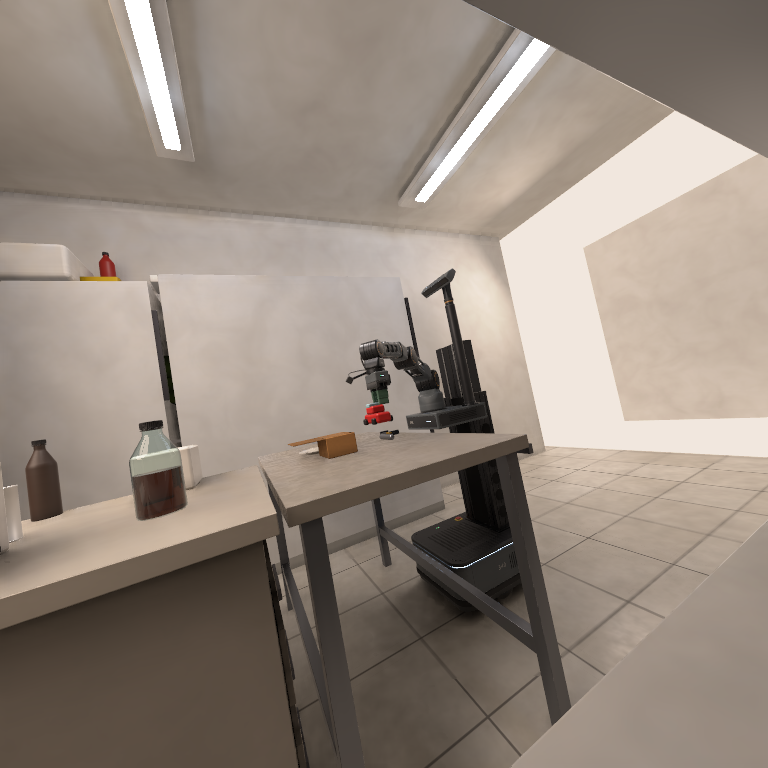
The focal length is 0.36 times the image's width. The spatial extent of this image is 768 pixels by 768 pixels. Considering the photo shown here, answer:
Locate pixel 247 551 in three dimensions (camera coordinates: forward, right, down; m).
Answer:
(0.553, -0.248, 0.304)

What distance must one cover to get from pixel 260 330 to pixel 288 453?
1.07 meters

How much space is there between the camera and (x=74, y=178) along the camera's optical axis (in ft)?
7.12

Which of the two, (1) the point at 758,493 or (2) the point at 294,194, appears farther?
(2) the point at 294,194

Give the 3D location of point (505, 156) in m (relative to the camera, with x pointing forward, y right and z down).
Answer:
(2.750, 1.096, -2.052)

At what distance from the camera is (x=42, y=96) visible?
165.7cm

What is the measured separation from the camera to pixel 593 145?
2.82 metres

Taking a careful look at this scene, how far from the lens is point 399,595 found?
1.63 metres

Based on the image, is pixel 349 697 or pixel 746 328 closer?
pixel 349 697

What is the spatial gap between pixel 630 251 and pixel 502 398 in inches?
127.18

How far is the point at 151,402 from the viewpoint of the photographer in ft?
6.33

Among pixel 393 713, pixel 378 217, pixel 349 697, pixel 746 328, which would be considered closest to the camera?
pixel 349 697

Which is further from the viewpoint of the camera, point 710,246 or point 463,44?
point 710,246

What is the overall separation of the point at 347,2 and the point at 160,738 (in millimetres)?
2655

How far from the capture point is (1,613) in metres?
0.40

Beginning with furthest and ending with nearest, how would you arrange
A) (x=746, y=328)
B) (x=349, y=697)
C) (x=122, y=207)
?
(x=746, y=328), (x=122, y=207), (x=349, y=697)

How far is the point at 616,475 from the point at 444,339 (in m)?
2.11

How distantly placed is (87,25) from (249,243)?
146.1 cm

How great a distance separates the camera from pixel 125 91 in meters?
1.71

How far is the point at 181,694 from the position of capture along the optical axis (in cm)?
48.9

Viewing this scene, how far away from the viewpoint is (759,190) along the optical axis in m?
3.47

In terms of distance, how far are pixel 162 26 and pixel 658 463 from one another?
14.854 ft

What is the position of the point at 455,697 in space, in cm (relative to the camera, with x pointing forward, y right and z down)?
(103.0, 24.1, 105.9)
